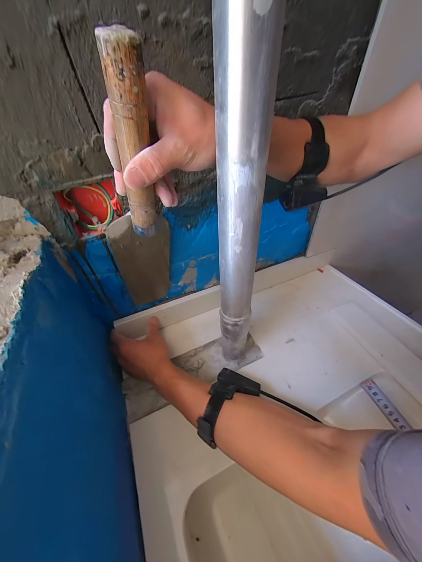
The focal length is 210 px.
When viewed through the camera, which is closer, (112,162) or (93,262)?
(112,162)

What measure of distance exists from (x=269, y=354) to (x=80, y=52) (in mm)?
515

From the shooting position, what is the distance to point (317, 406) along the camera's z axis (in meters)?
0.35

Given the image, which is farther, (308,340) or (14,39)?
(308,340)

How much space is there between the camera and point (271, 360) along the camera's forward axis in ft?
1.37

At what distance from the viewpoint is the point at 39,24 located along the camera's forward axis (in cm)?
19.6

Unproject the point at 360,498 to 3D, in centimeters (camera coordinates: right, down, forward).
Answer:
(11.9, 17.3, 16.3)

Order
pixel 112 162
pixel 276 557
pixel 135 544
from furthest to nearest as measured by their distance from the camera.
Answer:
pixel 276 557
pixel 135 544
pixel 112 162

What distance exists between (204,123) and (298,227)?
0.38m

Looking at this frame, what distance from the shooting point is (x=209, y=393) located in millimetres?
289

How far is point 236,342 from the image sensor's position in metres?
0.38

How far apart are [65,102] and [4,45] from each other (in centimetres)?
5.3

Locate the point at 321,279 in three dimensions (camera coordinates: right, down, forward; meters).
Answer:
(0.318, -0.004, 0.590)

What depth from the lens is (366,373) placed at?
39.0 cm

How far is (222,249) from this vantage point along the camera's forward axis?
0.26m

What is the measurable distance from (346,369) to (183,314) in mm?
354

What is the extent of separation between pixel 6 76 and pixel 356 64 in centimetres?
47.7

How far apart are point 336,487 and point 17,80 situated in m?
0.49

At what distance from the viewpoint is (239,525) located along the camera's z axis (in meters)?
0.39

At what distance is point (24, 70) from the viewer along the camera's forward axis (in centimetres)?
20.8

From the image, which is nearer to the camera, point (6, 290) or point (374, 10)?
point (6, 290)

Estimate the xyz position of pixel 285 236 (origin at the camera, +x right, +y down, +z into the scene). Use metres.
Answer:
(0.183, -0.109, 0.506)

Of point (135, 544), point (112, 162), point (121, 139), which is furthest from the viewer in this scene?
point (135, 544)
